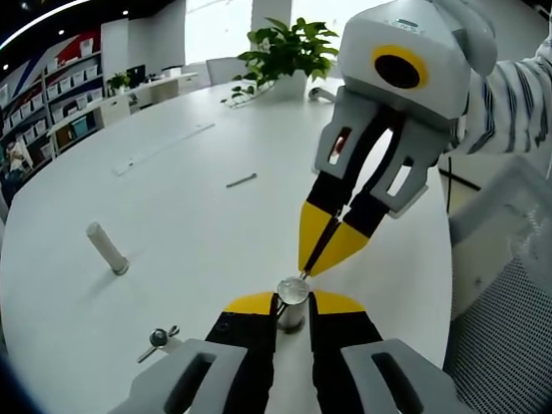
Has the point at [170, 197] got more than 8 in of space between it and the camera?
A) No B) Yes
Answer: B
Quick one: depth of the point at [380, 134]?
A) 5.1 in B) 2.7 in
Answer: A
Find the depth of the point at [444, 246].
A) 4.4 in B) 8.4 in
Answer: B
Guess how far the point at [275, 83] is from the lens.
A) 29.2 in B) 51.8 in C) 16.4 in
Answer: A
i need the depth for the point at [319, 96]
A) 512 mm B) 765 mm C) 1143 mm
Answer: B
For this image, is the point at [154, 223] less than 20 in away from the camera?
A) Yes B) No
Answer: A
